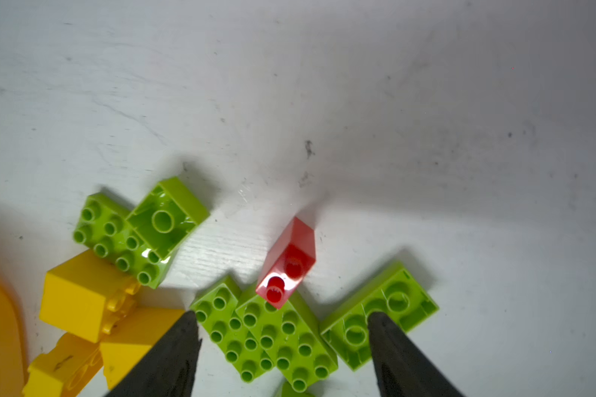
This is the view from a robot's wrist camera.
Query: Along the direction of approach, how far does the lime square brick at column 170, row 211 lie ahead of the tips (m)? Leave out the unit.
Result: 0.060
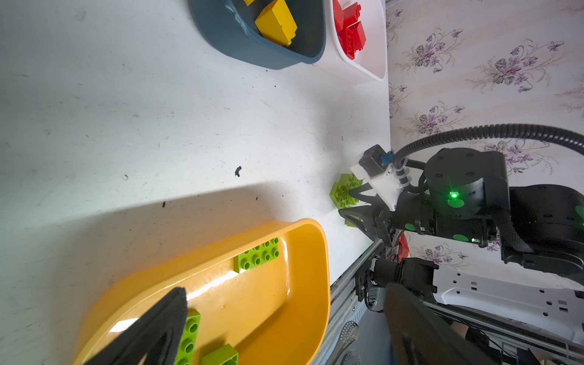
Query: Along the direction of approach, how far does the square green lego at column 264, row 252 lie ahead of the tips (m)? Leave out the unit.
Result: 0.129
